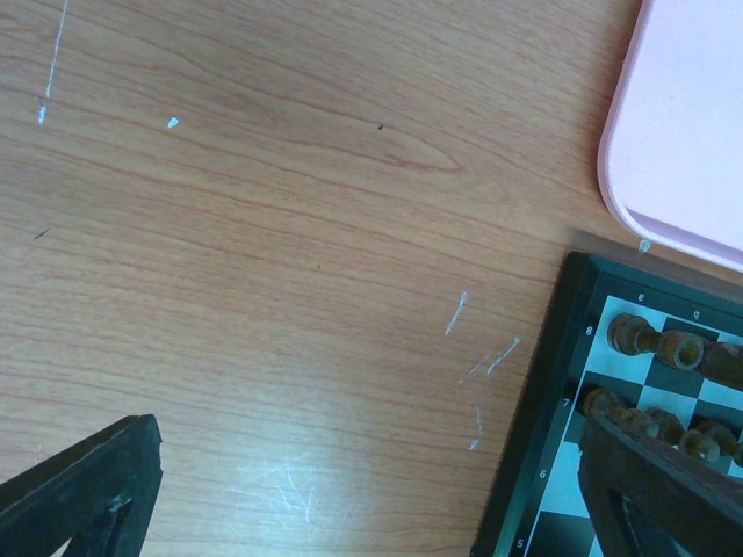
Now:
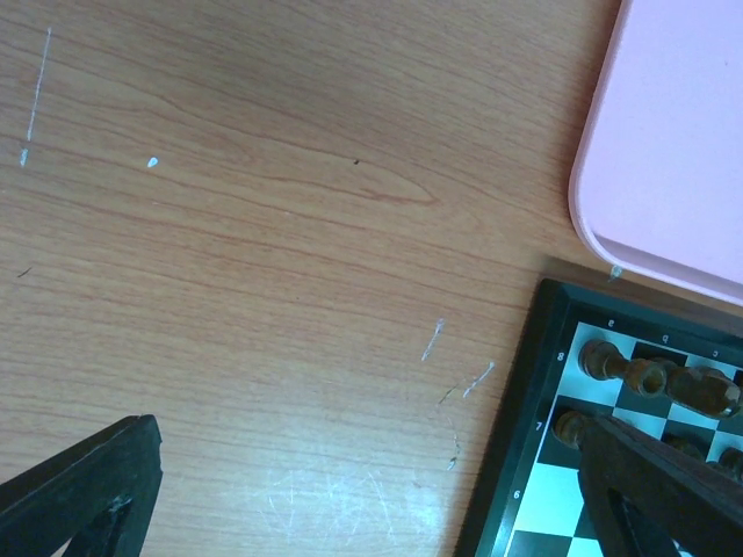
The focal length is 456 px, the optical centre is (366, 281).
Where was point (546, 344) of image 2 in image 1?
[573, 318]
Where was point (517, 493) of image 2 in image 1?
[543, 473]
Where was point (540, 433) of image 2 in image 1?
[567, 410]
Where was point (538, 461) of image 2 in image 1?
[564, 439]
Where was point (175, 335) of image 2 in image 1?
[194, 303]
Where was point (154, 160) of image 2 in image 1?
[175, 121]
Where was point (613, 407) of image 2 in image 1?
[642, 385]
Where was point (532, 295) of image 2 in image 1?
[558, 269]
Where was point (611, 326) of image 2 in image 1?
[641, 301]
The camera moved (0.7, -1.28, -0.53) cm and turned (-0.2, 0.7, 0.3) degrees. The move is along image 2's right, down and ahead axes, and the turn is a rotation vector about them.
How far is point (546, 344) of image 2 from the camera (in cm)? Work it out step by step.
In image 1: (573, 318)
Lens distortion: small
With the camera's turn undone = (573, 318) rotated by (0.2, -0.7, -0.3) degrees = (566, 315)
Disparity in y = 315 - 344 = -29 px
Pixels from centre = 315 - 281 = 34 px
Depth = (focal length * move down - pixels from centre * move ahead) / disparity = (456 * (-1.28) - 34 * (-0.53)) / (-29) = (-583.68 - (-18.02)) / (-29) = -565.66 / (-29) = 19.5 cm
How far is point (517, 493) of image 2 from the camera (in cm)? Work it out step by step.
In image 1: (543, 473)
Lens distortion: small
With the camera's turn undone = (543, 473) rotated by (0.2, -0.7, -0.3) degrees = (537, 469)
Disparity in y = 469 - 493 = -24 px
Pixels from centre = 469 - 281 = 188 px
Depth = (focal length * move down - pixels from centre * move ahead) / disparity = (456 * (-1.28) - 188 * (-0.53)) / (-24) = (-583.68 - (-99.64)) / (-24) = -484.04 / (-24) = 20.2 cm
